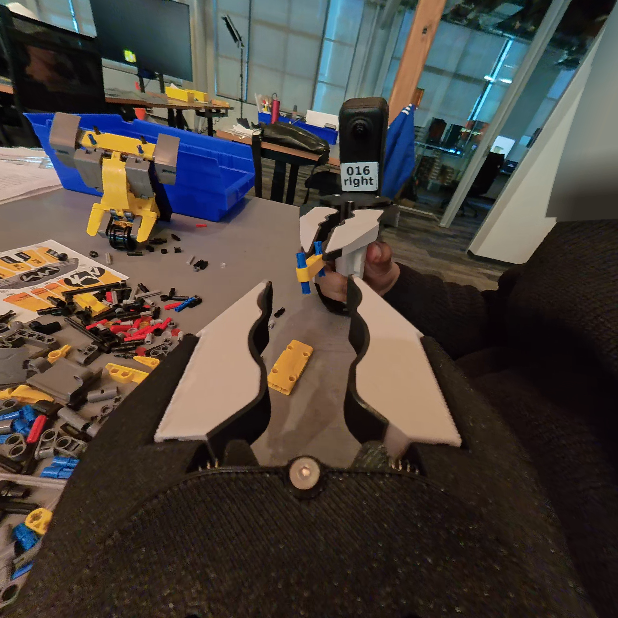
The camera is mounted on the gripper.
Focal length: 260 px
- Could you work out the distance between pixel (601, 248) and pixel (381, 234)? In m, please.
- Around 2.92 meters
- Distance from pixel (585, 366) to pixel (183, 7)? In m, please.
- Around 6.02 meters
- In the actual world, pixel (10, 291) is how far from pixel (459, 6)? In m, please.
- Around 6.31 meters
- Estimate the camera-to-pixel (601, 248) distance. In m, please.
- Around 0.18 meters
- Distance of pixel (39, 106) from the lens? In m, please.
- Around 1.40 meters
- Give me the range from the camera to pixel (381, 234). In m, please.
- Around 2.92 meters
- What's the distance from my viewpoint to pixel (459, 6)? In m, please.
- Around 3.87 meters
